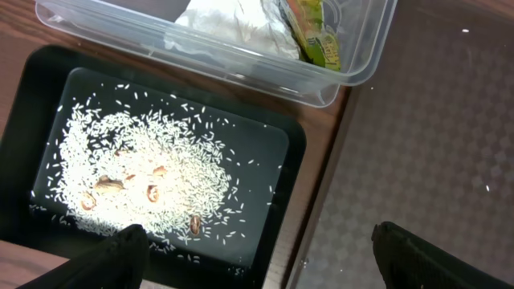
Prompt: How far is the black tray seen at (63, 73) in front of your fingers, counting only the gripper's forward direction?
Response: 207 mm

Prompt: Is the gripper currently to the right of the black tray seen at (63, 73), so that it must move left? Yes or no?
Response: yes

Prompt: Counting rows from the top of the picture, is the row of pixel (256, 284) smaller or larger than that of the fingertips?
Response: larger

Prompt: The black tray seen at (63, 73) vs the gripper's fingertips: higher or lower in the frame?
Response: higher

